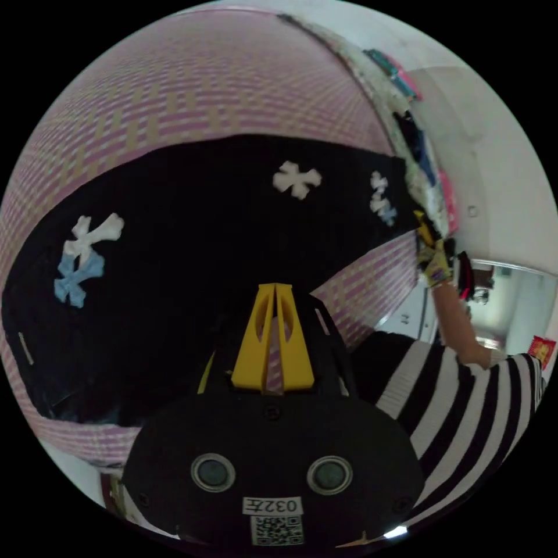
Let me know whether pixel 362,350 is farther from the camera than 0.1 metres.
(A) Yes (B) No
(A) Yes
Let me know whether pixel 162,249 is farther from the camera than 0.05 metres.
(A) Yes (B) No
(A) Yes
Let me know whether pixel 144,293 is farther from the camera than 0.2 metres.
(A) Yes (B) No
(B) No
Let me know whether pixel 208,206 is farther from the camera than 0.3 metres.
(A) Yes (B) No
(B) No
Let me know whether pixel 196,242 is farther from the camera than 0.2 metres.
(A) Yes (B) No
(B) No
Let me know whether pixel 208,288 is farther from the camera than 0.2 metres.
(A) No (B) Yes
(A) No
